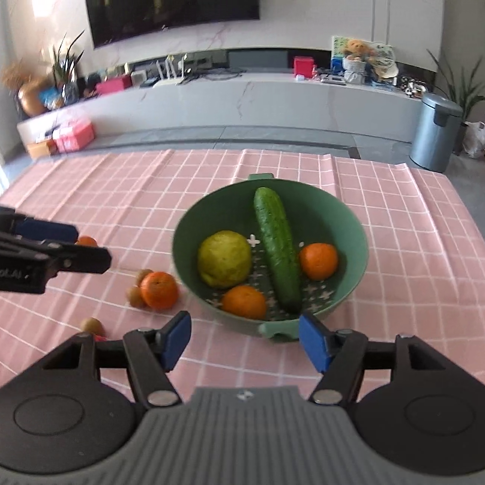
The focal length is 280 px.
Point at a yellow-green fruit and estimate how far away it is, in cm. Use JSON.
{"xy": [224, 259], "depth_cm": 28.3}
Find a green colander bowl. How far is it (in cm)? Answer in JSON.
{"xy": [353, 227], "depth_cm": 28.3}
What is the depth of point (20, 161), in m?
1.83
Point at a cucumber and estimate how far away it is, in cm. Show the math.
Location: (276, 248)
Edge pixels: (265, 254), (295, 246)
Size in the image = √((295 - 265)² + (254 - 246)²) = 31 px
Physical size ≈ 3.3 cm
Distance from the camera = focal length · physical size / size in the image = 280 · 3.3 / 31 = 29.8 cm
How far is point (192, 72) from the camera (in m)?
1.59
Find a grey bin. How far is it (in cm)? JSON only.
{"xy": [435, 132], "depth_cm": 108.9}
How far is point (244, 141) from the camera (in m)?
1.50
